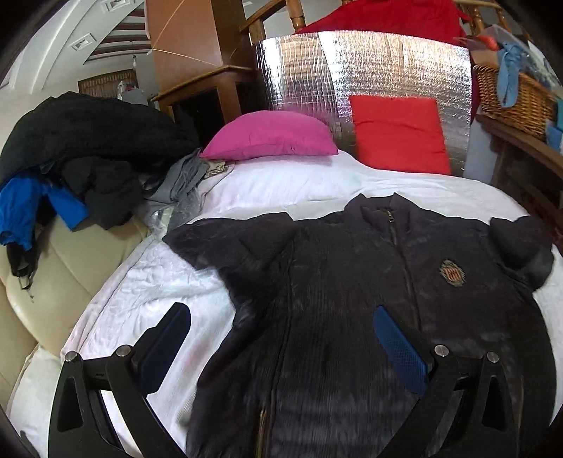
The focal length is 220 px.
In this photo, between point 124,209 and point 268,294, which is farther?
point 124,209

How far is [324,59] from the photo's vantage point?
62.3cm

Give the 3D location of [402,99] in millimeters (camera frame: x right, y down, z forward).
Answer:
(492, -573, 624)

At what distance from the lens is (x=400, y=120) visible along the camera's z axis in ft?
2.102

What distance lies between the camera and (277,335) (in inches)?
8.51

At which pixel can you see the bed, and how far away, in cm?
[148,282], 32.0 cm

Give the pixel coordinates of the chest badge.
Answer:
(452,273)

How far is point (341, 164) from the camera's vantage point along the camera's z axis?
0.590 metres

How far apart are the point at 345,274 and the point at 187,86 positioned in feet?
2.886

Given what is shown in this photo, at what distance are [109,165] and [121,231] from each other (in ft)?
0.598

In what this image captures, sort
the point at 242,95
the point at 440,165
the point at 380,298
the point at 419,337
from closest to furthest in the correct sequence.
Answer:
the point at 419,337 → the point at 380,298 → the point at 440,165 → the point at 242,95

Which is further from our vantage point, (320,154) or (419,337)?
(320,154)

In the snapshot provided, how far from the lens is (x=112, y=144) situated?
0.371m

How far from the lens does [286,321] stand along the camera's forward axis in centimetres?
23.1

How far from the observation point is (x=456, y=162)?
685 millimetres

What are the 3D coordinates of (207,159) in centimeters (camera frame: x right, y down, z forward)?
(-21.6, -24.3, 58.2)

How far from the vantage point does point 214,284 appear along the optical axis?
295 mm

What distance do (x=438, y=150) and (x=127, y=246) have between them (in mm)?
1060

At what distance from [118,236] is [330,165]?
0.614 m
